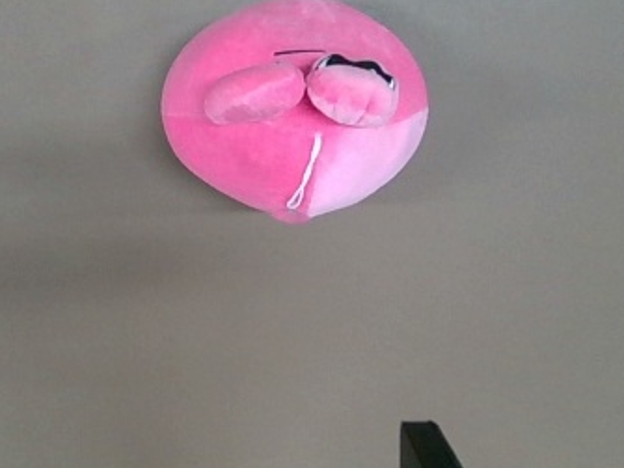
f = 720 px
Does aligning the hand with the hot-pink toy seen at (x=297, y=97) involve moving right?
Yep
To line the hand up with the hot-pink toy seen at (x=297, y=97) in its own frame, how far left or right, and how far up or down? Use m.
Right 0.048 m, then up 0.074 m
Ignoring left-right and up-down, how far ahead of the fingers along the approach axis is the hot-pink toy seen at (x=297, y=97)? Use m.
0.266 m
